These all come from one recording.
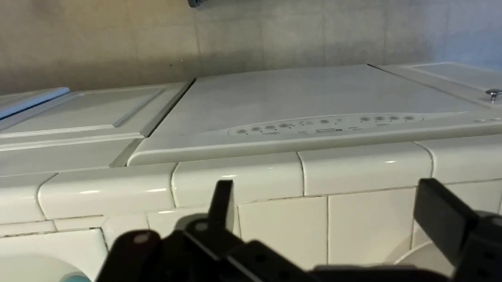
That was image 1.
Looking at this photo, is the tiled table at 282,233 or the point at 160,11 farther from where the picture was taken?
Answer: the point at 160,11
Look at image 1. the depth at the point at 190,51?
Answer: 1163 mm
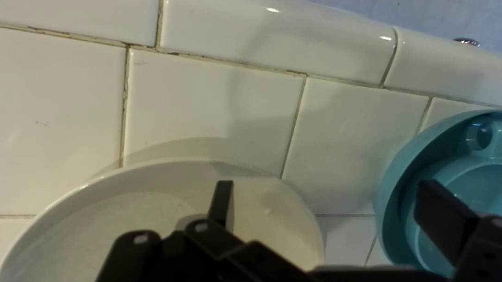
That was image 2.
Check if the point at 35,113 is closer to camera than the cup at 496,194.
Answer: yes
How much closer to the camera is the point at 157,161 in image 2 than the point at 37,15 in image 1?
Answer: 942 mm
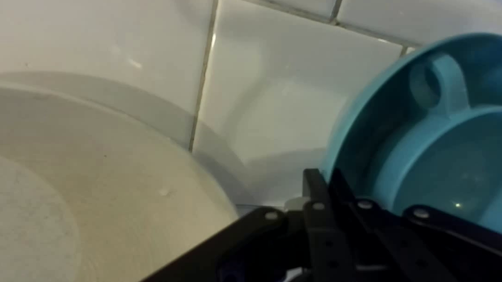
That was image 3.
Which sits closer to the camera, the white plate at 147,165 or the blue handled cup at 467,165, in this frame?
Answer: the white plate
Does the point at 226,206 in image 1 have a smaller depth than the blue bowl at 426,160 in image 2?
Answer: yes
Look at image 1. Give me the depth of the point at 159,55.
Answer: 1170 mm
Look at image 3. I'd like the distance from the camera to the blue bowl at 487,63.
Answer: 170 mm
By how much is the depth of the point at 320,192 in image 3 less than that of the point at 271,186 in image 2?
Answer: 87 mm
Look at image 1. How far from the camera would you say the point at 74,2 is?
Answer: 1117 mm
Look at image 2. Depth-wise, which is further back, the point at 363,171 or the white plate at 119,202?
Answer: the point at 363,171
